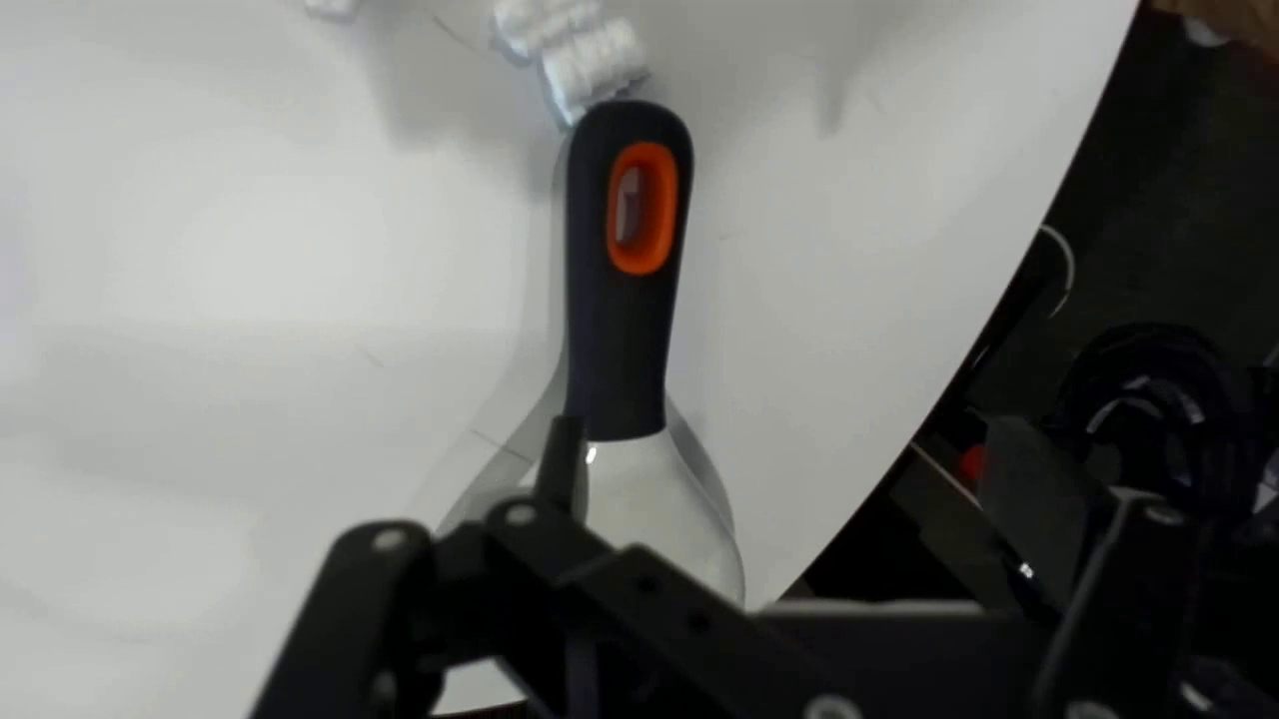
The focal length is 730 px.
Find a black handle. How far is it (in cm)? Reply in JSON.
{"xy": [633, 136], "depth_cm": 19.3}
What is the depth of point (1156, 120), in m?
1.349
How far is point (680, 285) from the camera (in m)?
0.254
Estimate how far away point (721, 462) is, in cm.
30.2
